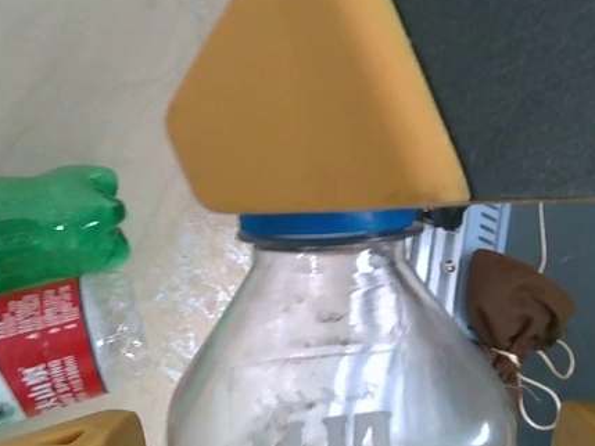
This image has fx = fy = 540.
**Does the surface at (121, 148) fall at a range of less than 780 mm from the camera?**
yes

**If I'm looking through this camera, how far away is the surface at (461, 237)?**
439 mm

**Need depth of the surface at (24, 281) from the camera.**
282 mm

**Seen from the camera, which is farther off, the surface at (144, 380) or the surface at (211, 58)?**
the surface at (144, 380)

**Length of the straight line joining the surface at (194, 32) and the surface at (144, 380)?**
244 mm

